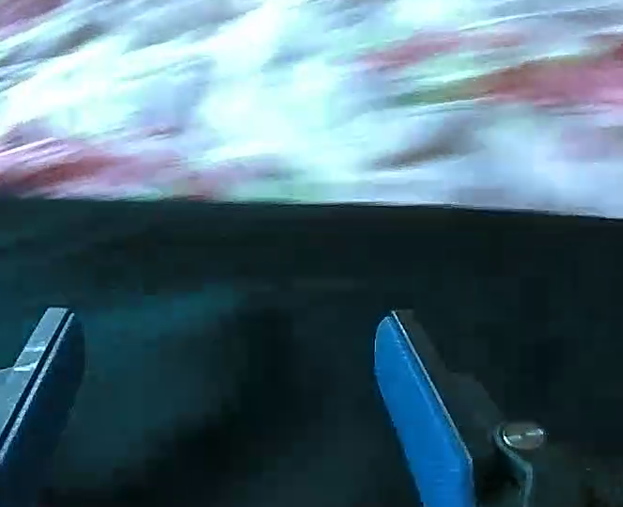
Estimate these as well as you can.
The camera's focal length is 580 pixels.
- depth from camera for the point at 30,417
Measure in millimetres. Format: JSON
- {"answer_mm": 83}
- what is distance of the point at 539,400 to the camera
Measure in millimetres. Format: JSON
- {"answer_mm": 188}
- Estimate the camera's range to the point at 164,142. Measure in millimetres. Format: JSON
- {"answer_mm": 305}
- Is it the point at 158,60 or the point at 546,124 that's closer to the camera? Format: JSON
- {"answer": "point at 546,124"}
